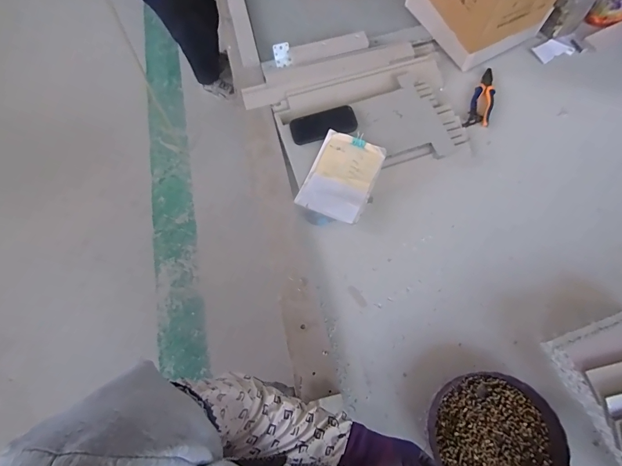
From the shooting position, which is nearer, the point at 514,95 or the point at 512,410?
the point at 512,410

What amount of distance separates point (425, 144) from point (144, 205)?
176.4cm

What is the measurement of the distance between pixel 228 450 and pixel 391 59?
101.0cm

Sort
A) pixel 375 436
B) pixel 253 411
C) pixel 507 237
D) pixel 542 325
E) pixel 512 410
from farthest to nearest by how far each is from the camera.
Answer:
pixel 507 237
pixel 542 325
pixel 512 410
pixel 375 436
pixel 253 411

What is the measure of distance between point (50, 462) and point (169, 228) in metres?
1.69

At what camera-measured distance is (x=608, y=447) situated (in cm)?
61.1

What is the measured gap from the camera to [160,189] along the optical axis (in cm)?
186.7

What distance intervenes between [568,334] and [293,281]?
0.55m

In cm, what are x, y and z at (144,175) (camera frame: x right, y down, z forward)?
(-102.0, -35.3, 215.1)

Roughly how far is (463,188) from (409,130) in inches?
7.96

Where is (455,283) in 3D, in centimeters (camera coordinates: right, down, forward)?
(31.8, 11.2, 77.3)

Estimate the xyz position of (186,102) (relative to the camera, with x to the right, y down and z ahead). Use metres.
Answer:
(-0.721, -0.754, 2.037)

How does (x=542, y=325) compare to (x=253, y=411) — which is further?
(x=542, y=325)

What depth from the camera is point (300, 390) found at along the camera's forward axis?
69.6 centimetres

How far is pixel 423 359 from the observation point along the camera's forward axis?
71.4 centimetres

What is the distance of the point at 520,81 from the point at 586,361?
77.2 cm

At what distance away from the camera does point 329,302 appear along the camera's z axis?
30.98 inches

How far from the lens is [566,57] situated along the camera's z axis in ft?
3.29

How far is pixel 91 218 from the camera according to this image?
207.2 cm

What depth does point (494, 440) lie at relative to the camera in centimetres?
63.4

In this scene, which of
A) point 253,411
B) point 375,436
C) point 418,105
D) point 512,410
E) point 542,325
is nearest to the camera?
point 253,411

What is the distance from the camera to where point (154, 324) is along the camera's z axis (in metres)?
1.58

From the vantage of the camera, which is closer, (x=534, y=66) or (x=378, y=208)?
(x=378, y=208)
